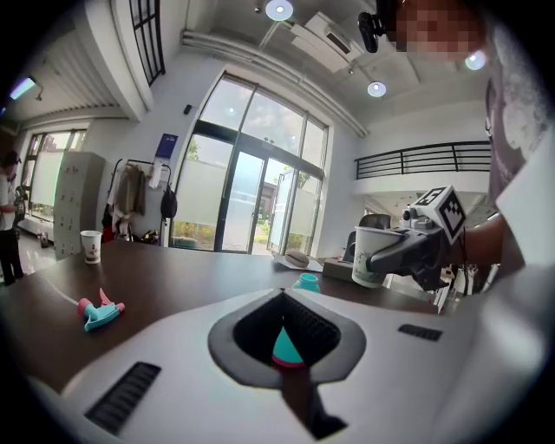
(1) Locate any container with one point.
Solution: (305,282)
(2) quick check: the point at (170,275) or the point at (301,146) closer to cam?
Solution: Of the point at (170,275) and the point at (301,146), nearest the camera position is the point at (170,275).
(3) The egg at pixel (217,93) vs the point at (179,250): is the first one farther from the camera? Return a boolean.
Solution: I can't find the egg in this picture.
